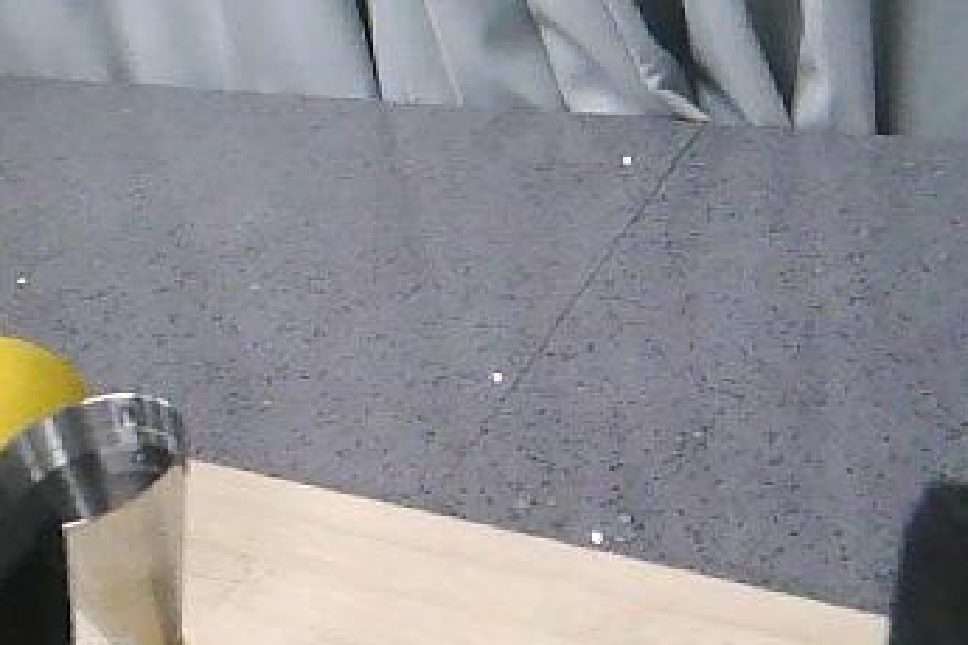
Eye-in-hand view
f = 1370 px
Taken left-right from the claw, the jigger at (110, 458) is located 8.8cm to the left.
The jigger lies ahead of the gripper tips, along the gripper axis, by 18.2cm.
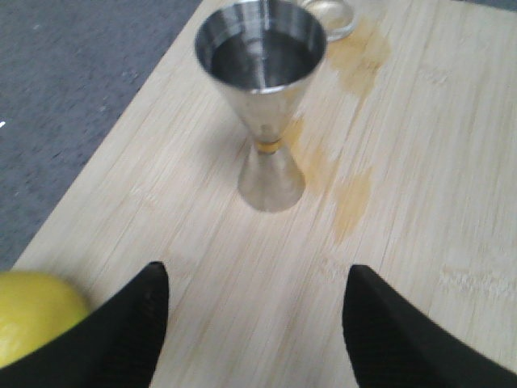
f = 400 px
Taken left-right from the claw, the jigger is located 0.2cm to the right.
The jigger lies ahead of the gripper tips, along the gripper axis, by 6.9cm.
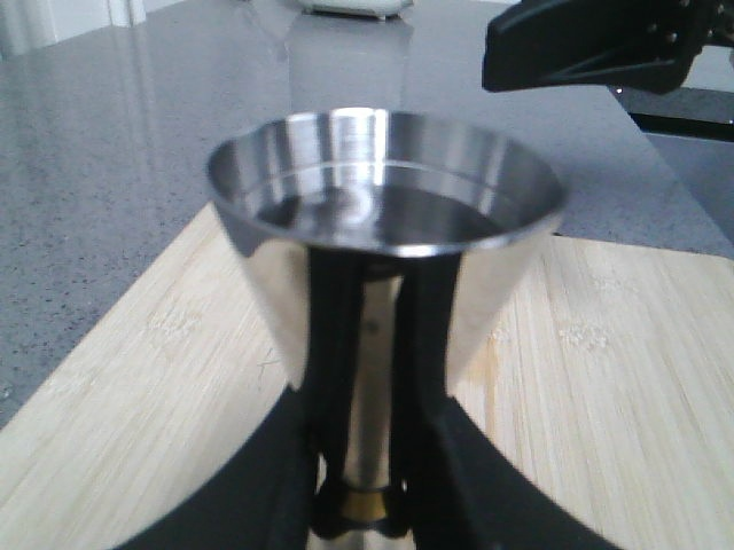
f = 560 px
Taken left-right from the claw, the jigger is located 0.3cm to the right.
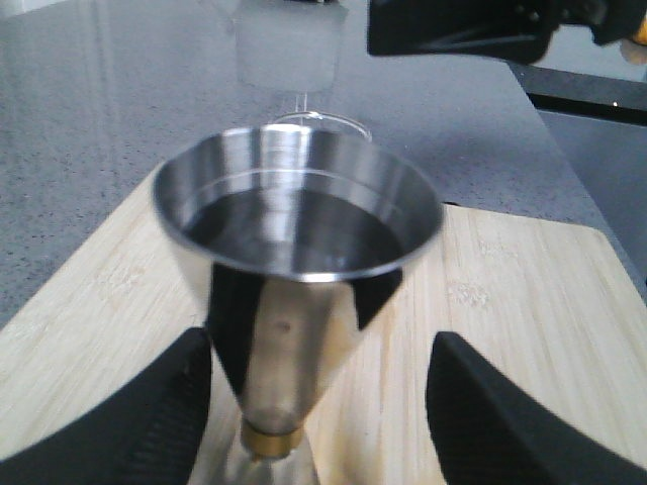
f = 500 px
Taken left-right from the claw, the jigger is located 0.5cm to the left.
